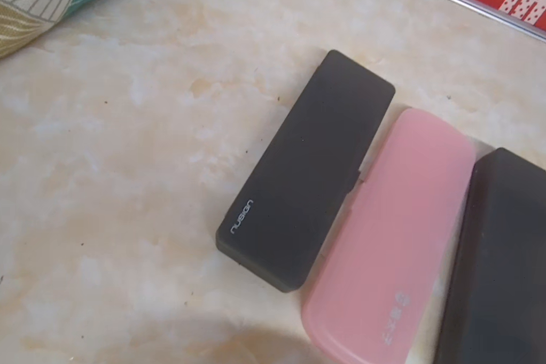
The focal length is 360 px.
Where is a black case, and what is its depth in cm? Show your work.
Location: (281, 214)
Edges: (268, 145), (346, 193)
Span in the image = √((346 − 268)² + (193 − 145)²) = 92 px
True span ≈ 6.8 cm
Depth = focal length × true span / span in the image = 360 × 6.8 / 92 = 26.6 cm
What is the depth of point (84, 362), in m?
0.22
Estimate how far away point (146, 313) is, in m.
0.24
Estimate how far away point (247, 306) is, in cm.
25.2
